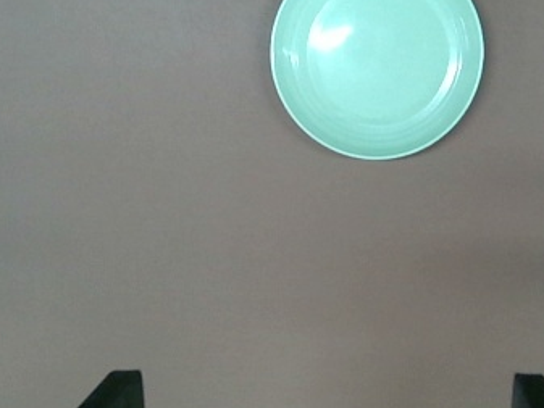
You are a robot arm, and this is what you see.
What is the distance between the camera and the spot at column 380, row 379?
approximately 65.9 centimeters
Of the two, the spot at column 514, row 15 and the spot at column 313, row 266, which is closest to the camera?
the spot at column 514, row 15
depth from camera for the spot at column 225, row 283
approximately 67.0 centimeters
